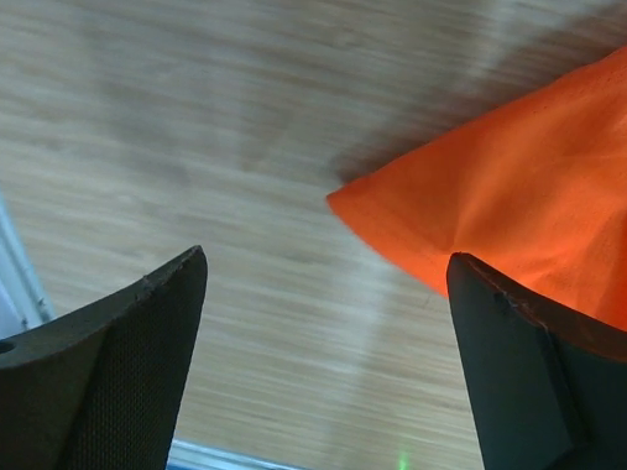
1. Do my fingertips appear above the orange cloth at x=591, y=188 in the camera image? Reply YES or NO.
NO.
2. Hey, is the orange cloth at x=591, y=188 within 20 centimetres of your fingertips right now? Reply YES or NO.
YES.
